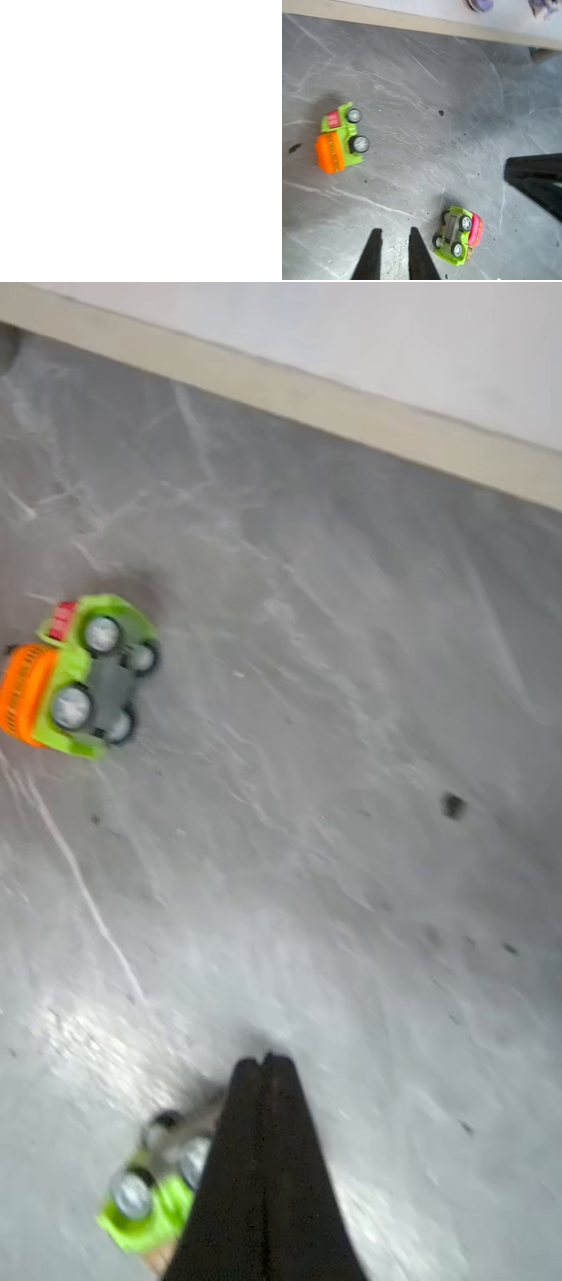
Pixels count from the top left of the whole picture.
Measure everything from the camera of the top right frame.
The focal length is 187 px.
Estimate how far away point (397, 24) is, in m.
0.15
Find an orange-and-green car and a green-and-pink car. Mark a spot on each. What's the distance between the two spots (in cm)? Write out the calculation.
Orange-and-green car: pixel (341, 137), depth ≈ 14.6 cm
Green-and-pink car: pixel (458, 235), depth ≈ 17.2 cm
Gap in the image plane ≈ 13.1 cm
Depth gap = 17.2 - 14.6 = 2.6 cm
Total distance = sqrt(gap in the image plane^2 + depth gap^2) = sqrt(13.1^2 + 2.6^2) = 13.4 cm
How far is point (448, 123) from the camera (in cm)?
22.6
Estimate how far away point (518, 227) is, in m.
0.24
